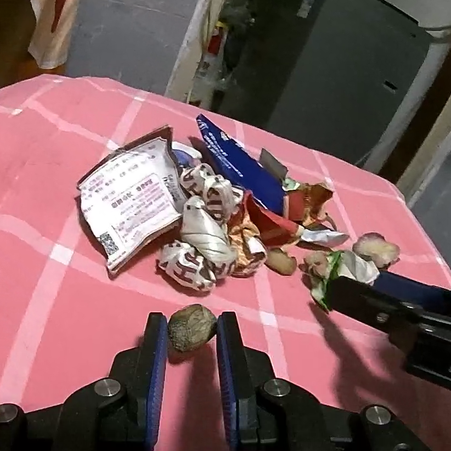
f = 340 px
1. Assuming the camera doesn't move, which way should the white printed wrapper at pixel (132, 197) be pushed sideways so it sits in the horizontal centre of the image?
right
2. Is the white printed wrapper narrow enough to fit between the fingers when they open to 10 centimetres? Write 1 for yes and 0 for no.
1
